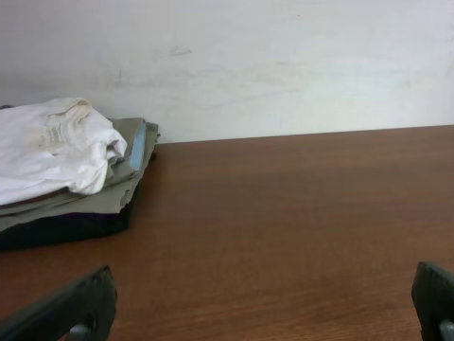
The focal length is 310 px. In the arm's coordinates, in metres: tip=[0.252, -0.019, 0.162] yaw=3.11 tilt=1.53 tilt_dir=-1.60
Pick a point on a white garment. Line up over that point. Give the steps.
White garment: at (40, 147)
Spot straight below the gripper: below the picture
Gap right in the picture ~ -0.293 m
Gap up in the picture ~ 0.288 m
Picture right, in the arm's axes = (cos(yaw), sin(yaw)) = (cos(3.11), sin(3.11)) = (-1.000, 0.032)
Picture up, in the arm's axes = (-sin(yaw), cos(yaw)) = (-0.032, -1.000)
Move = gap right * picture right + gap up * picture up = -0.293 * (-1.000, 0.032) + 0.288 * (-0.032, -1.000) = (0.284, -0.297) m
Target = tip + move = (0.252, -0.019) + (0.284, -0.297) = (0.536, -0.316) m
Length of the move = sqrt(0.284**2 + (-0.297)**2) = 0.411 m
Already lined up (within 0.02 m)? 0.411 >= 0.02, so no
